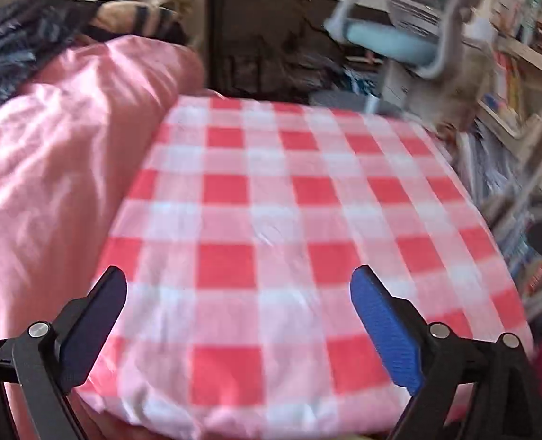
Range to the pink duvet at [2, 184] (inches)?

Approximately 8.8 inches.

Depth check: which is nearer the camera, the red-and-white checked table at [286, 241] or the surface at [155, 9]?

The red-and-white checked table at [286, 241].

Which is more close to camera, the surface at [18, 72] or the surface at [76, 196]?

The surface at [76, 196].

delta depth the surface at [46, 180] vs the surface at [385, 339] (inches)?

Approximately 6.2 inches.

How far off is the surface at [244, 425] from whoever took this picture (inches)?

Approximately 7.1 inches.

